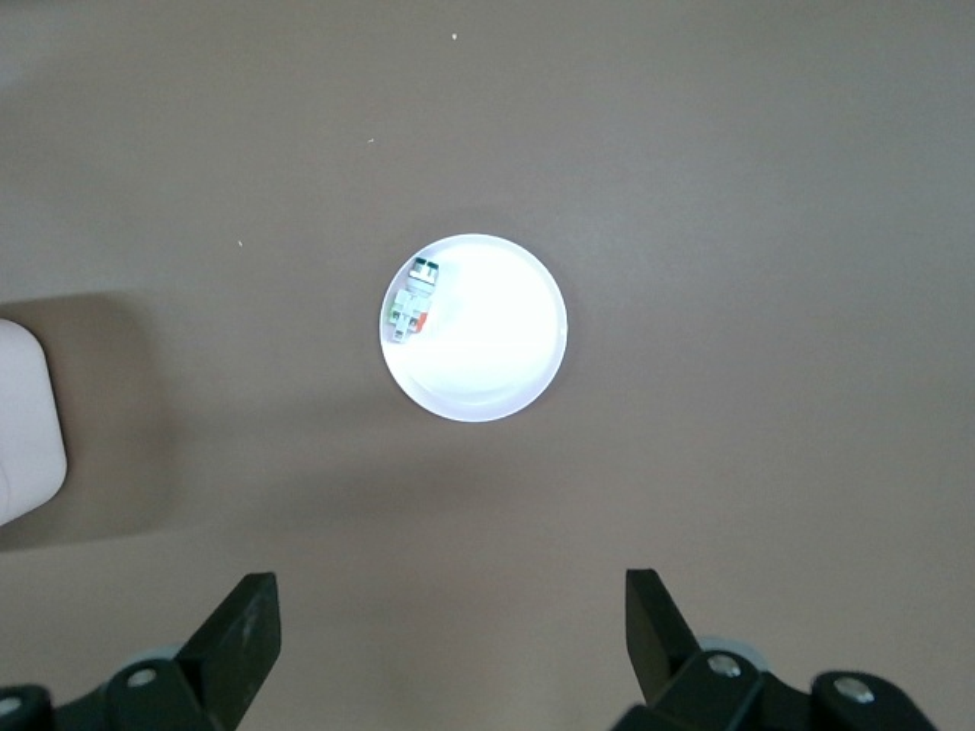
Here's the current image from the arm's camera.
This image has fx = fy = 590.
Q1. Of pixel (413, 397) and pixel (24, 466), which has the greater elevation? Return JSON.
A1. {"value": "pixel (24, 466)"}

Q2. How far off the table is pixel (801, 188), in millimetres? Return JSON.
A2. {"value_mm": 0}

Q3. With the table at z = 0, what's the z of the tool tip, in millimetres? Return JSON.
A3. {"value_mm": 439}

